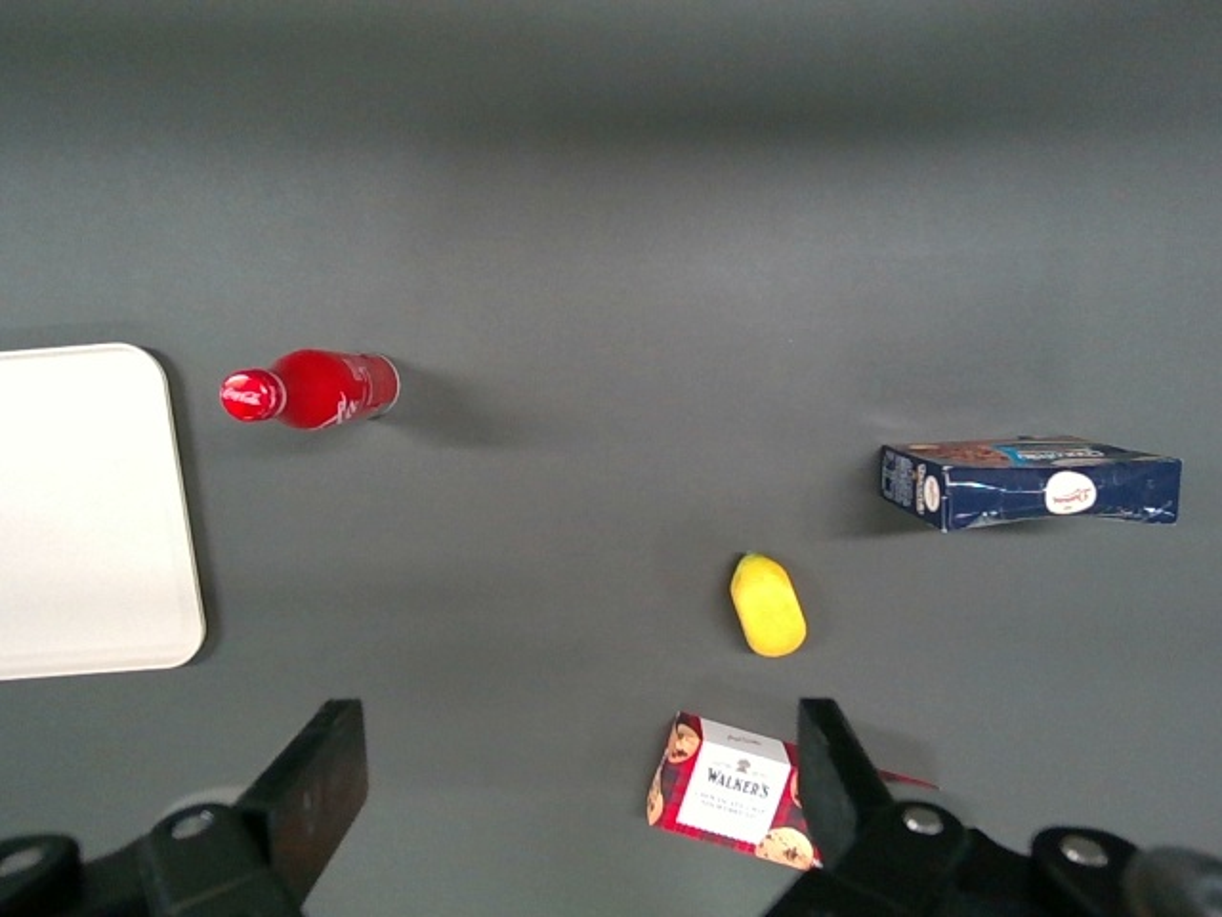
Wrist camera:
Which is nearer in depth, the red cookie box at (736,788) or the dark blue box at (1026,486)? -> The dark blue box
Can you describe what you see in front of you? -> A grey surface holds a bottle, a pale tray-like object, a yellow fruit-like item, a dark blue box and a Walker's cookie box, with two black gripper fingers at the bottom.
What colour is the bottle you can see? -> Red
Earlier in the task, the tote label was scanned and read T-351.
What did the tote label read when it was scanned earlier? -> T-351
